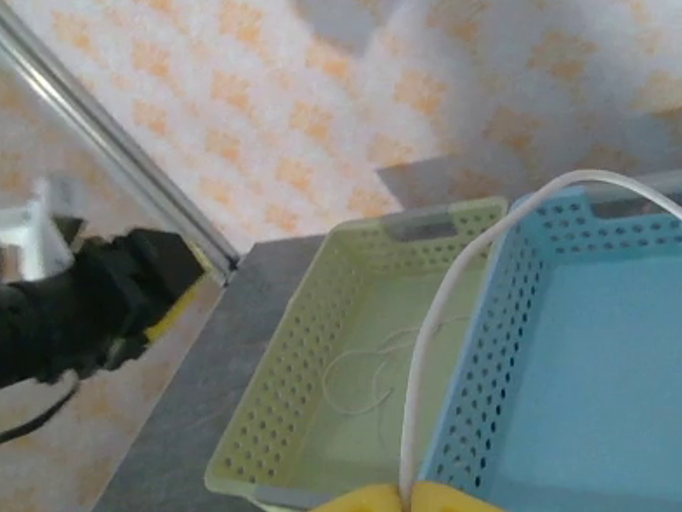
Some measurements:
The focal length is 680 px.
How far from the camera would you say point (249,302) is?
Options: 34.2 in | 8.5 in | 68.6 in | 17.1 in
34.2 in
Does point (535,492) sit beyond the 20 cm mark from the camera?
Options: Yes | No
Yes
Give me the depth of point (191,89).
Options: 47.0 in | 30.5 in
30.5 in
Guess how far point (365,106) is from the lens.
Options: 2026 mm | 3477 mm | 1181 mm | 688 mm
688 mm
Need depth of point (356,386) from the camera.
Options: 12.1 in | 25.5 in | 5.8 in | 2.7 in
25.5 in
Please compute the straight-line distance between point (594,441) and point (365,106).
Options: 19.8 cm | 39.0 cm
39.0 cm
